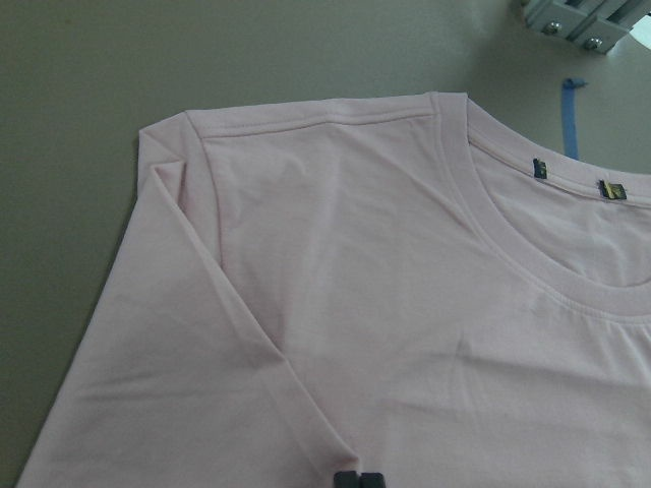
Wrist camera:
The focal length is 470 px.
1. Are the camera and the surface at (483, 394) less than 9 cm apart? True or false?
false
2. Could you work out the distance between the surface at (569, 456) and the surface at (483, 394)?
The distance of the surface at (569, 456) from the surface at (483, 394) is about 5.1 cm.
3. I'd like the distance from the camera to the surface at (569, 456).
The surface at (569, 456) lies at roughly 21.8 cm from the camera.
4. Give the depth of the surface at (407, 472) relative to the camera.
The range from the camera to the surface at (407, 472) is 19.3 cm.
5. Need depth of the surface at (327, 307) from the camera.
Along the camera's viewing axis, the surface at (327, 307) is 20.5 cm out.
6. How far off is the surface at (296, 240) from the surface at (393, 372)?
The distance from the surface at (393, 372) to the surface at (296, 240) is 7.1 cm.
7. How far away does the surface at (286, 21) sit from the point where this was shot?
The distance between the camera and the surface at (286, 21) comes out to 24.9 cm.
